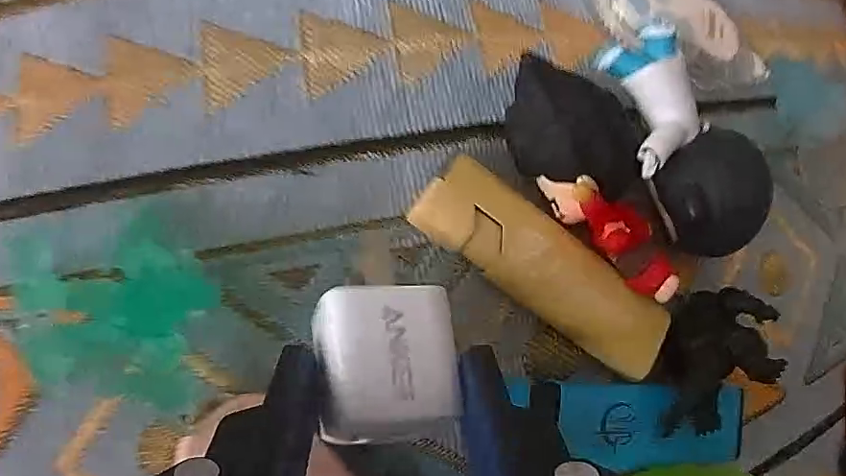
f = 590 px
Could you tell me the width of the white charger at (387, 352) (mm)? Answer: ~27 millimetres.
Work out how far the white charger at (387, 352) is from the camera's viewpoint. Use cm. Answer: ~11.5 centimetres.
